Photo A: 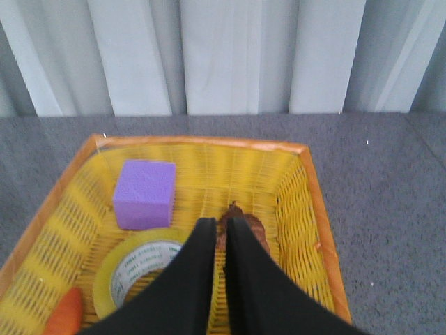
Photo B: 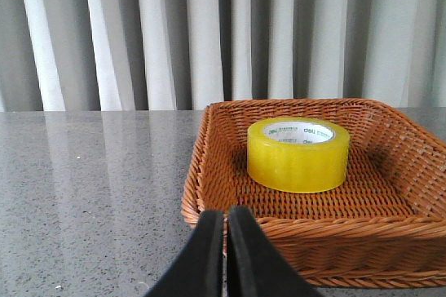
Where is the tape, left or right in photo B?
right
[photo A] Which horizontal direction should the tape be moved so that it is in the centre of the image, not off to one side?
right
